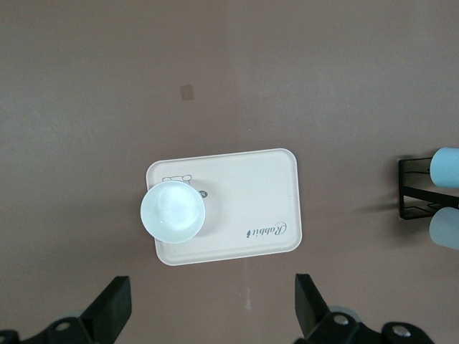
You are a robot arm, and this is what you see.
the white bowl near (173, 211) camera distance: 0.558 m
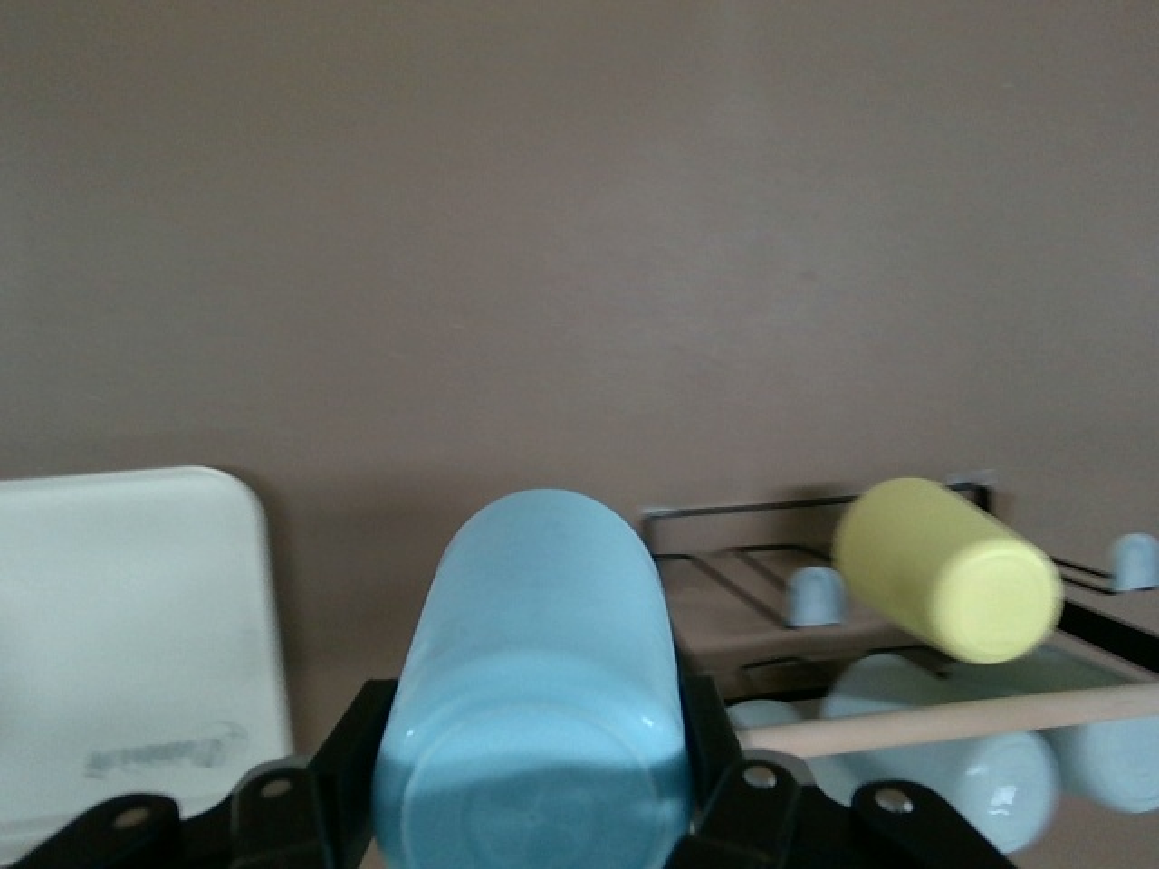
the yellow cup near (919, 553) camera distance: 0.315 m
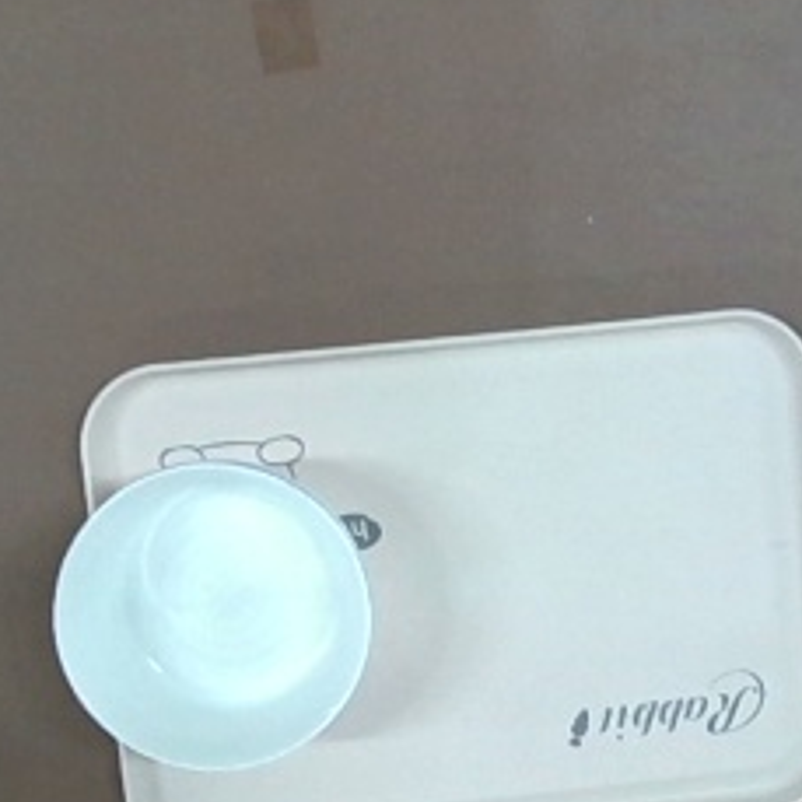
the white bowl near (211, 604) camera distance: 0.556 m
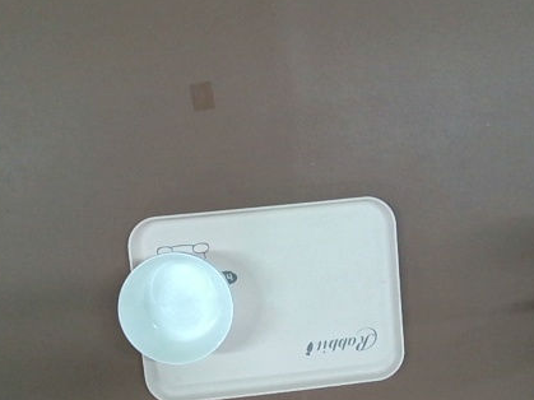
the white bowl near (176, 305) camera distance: 0.557 m
